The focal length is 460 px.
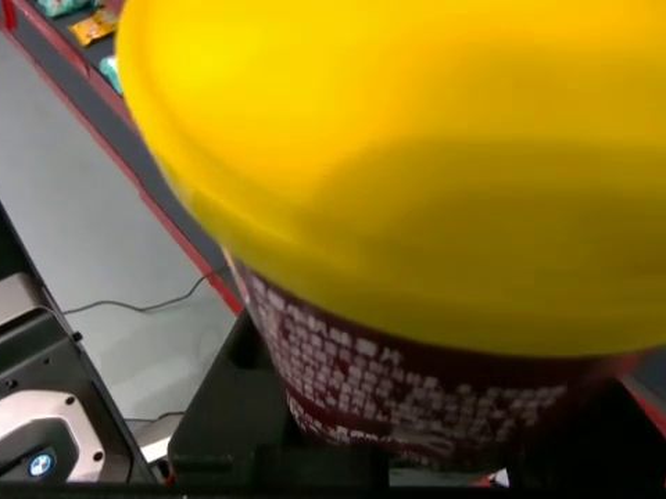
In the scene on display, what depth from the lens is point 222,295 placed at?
1.27m

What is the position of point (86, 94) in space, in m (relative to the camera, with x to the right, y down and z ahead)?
(-0.903, -0.568, 1.709)

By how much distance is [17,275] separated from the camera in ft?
1.46

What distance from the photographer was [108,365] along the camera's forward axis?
1267 mm

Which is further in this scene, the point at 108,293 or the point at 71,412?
the point at 108,293

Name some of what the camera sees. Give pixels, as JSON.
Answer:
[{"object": "yellow lid", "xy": [468, 153]}]

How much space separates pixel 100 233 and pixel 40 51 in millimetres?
914

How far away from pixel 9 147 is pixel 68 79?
33.2 centimetres

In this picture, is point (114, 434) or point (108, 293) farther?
point (108, 293)

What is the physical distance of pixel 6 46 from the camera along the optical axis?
2.02 m

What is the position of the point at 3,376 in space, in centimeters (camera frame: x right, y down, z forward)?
(-29.1, 11.3, 41.6)

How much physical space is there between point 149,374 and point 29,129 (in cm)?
114.0

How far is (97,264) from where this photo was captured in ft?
4.70

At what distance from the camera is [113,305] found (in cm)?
135.6

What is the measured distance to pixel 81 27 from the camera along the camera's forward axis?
1176 millimetres

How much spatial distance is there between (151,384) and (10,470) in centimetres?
88.7

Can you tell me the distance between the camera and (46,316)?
432mm
